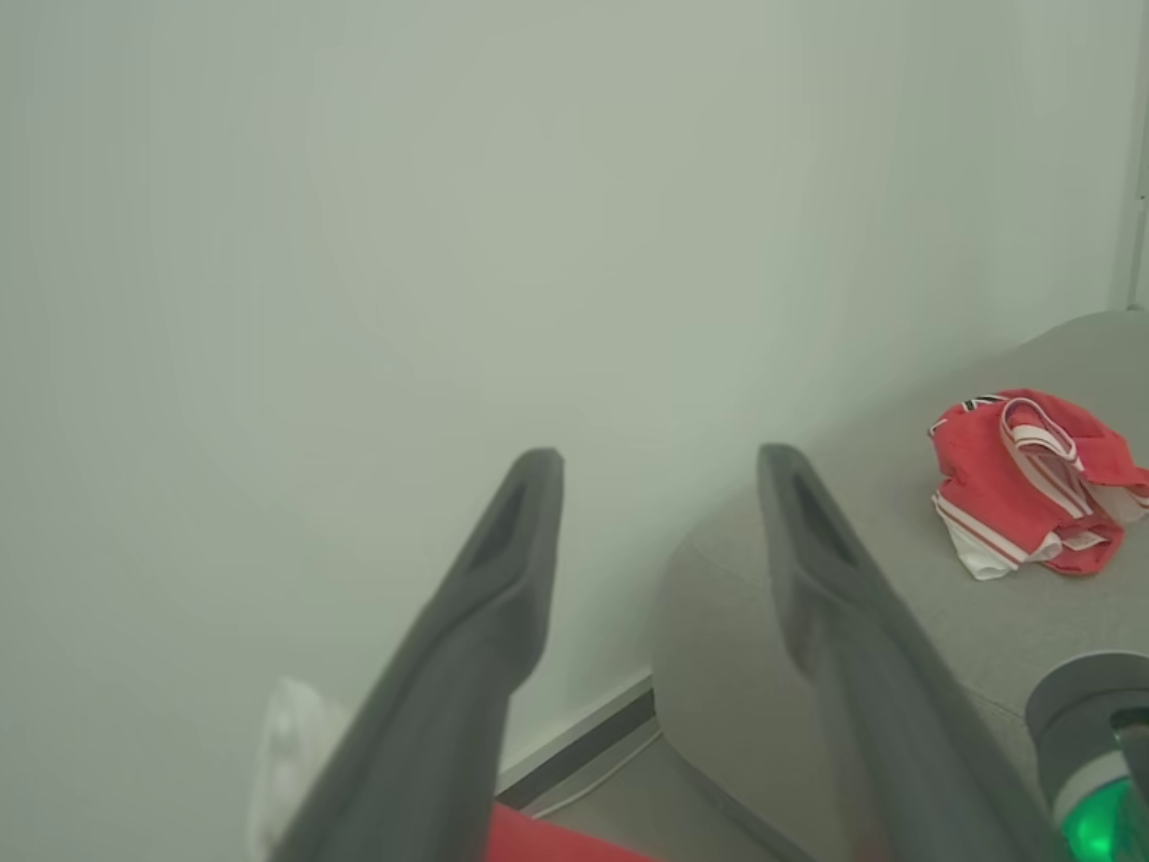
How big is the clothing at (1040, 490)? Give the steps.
Real size: about 17.4 cm
Edges: (962, 402), (1105, 564)
Size in the image = sqrt((1105 - 962)^2 + (564 - 402)^2) = 216 px
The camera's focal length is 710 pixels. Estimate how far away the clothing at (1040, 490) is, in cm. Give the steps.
Depth = focal length * real size / size in the image = 710 * 17.4 / 216 = 57.2 cm
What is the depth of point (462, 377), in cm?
64.1
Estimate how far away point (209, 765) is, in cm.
56.7
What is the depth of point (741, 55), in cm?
76.0
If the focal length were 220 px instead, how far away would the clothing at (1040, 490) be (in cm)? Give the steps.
Depth = focal length * real size / size in the image = 220 * 17.4 / 216 = 17.7 cm
